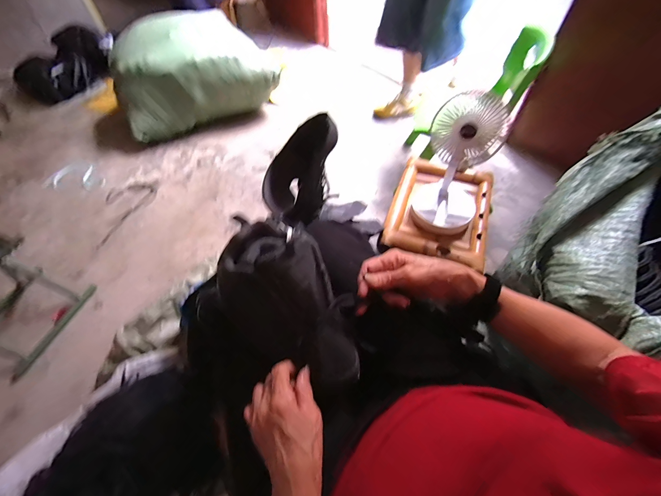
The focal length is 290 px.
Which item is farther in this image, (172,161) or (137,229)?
(172,161)

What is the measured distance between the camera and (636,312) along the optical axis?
18.18 inches

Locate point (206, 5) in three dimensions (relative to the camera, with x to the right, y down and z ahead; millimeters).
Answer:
(-794, -1550, 1880)

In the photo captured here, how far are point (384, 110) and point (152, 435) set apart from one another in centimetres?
162.6

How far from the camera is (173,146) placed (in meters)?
1.517

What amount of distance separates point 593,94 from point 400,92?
2.622 ft

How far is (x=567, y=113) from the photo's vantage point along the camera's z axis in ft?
4.140

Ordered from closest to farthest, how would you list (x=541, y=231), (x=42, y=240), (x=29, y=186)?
(x=541, y=231) → (x=42, y=240) → (x=29, y=186)

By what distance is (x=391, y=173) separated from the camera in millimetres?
1333

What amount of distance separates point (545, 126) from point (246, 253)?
1.595 m

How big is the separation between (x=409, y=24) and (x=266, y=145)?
2.735 ft

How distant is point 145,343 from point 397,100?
1.547m

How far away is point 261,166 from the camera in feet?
4.699

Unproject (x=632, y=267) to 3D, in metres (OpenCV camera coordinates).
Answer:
(0.505, 0.033, 0.492)

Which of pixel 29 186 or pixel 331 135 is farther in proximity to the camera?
pixel 29 186

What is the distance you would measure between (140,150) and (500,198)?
1724mm

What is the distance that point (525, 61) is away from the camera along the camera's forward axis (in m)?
0.929

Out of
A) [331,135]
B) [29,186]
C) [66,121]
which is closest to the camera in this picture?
[331,135]

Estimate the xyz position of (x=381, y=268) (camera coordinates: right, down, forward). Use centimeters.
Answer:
(7.0, 2.9, 40.4)

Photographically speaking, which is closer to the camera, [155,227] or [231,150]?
[155,227]

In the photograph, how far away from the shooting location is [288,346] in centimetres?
38.6

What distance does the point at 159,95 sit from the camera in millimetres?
1387

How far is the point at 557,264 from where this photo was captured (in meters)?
0.546
